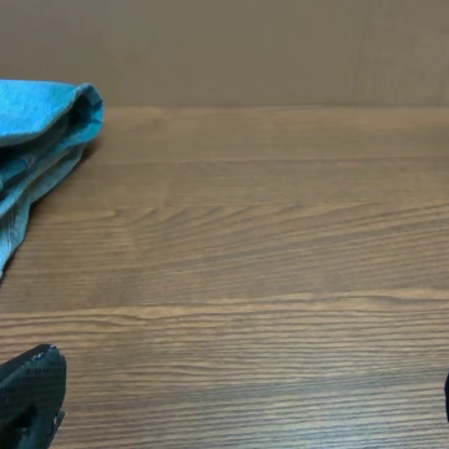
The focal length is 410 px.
**How far must the jaws travel forward to reach the level of the cloth at column 4, row 135?
a: 33.7 centimetres b: 22.0 centimetres**
b

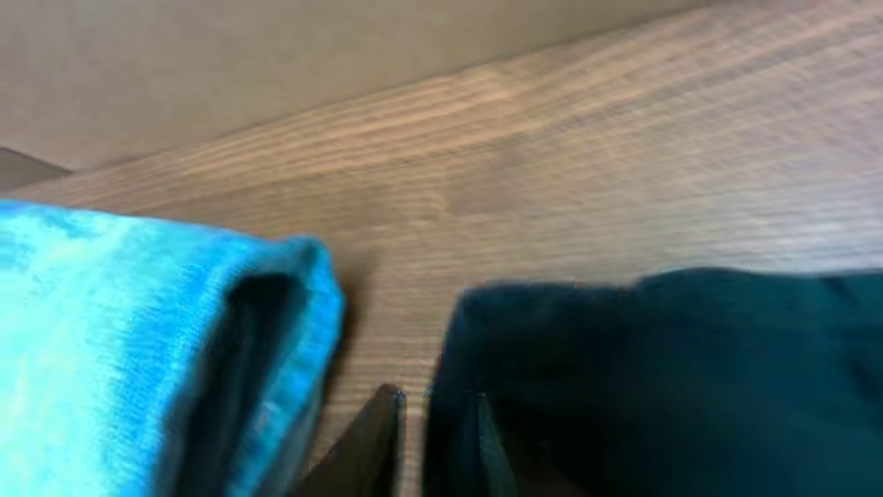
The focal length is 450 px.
**How far must the jaws travel forward to reach the level of the cloth at column 173, row 316?
a: 7.2 centimetres b: 4.4 centimetres**
b

